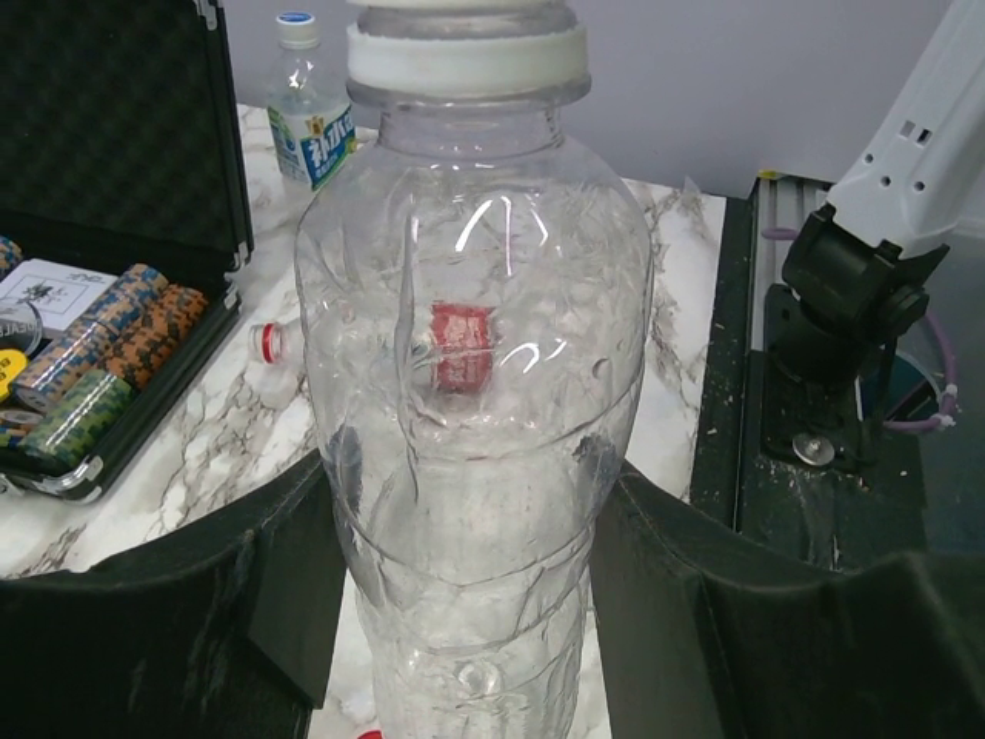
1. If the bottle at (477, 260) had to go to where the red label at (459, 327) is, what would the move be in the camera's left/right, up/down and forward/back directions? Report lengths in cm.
0.2 centimeters to the left / 0.8 centimeters down / 0.2 centimeters forward
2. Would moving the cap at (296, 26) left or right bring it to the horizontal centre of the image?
Right
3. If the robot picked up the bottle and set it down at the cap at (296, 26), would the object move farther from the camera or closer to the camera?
Farther
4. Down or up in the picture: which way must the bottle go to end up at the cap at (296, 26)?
Up
